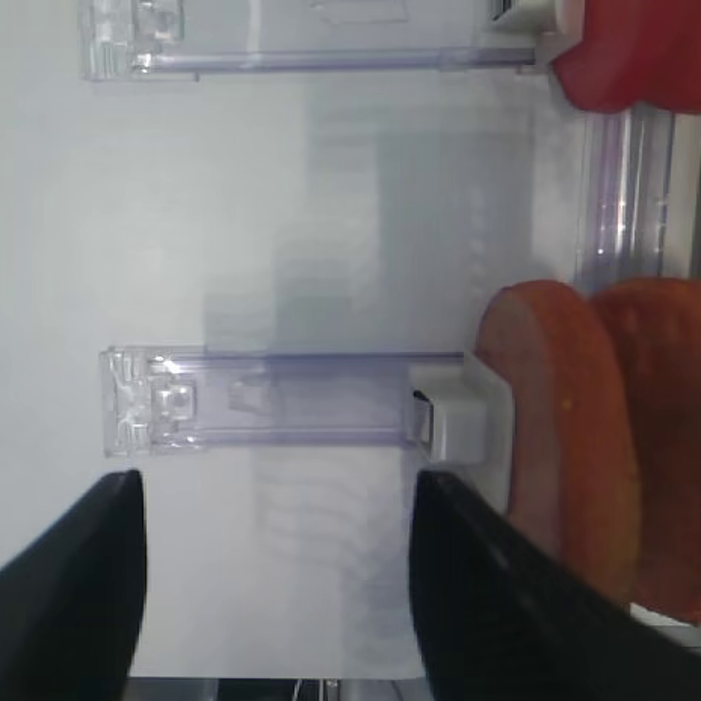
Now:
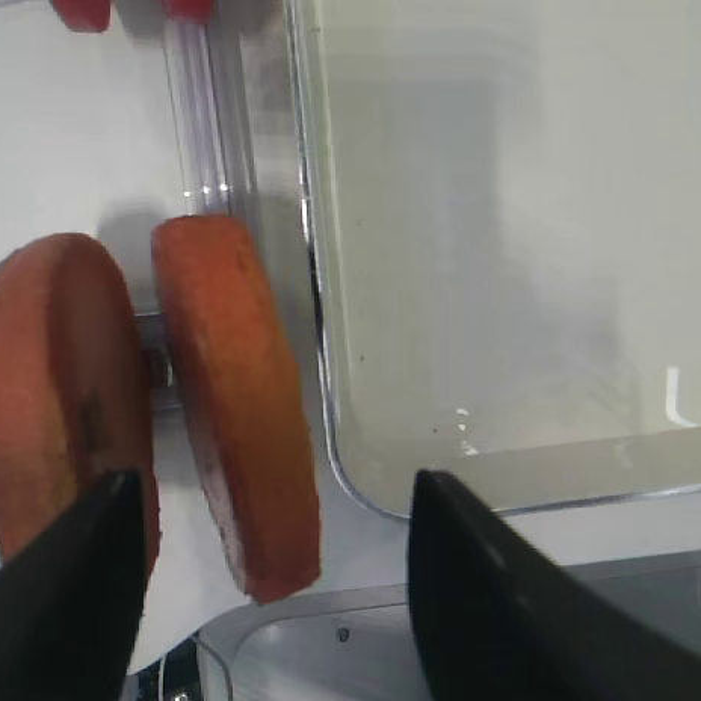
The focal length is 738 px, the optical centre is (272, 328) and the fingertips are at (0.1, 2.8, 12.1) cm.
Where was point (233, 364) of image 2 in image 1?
out of view
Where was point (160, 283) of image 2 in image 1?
[637, 333]
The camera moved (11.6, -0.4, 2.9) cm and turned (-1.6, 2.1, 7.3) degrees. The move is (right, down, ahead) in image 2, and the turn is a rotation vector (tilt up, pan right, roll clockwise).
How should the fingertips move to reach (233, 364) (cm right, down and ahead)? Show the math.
Match in image 1: out of view, so can't triangulate
Depth by eye ~ 13.9 cm
Right of the camera = (x - centre x) * depth / focal length = (233 - 272) * 13.9 / 738 = -0.7 cm
Down from the camera = (y - centre y) * depth / focal length = (364 - 328) * 13.9 / 738 = 0.7 cm
Offset = (right, down, depth) - fingertips = (-0.7, 0.7, 13.9) - (0.1, 2.8, 12.1) = (-0.8, -2.1, 1.8) cm
Between the fingers? no
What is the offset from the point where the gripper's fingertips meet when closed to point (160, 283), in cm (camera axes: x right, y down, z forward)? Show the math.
Match in image 1: (637, 333)
Lens distortion: small
Corrected for the turn = (637, 333) rotated by (1.6, -2.1, -7.3) degrees = (601, 269)
Shift in x = 601 - 160 = 441 px
Pixels from centre = 601 - 272 = 329 px
Depth = (focal length * move right - pixels from centre * move ahead) / shift = (738 * 11.6 - 329 * 2.9) / 441 = (8560.8 - 954.1) / 441 = 7606.7 / 441 = 17.2 cm
Right of the camera = (x - centre x) * depth / focal length = (160 - 272) * 17.2 / 738 = -2.6 cm
Down from the camera = (y - centre y) * depth / focal length = (283 - 328) * 17.2 / 738 = -1.0 cm
Offset = (right, down, depth) - fingertips = (-2.6, -1.0, 17.2) - (0.1, 2.8, 12.1) = (-2.7, -3.8, 5.1) cm
Between the fingers? no
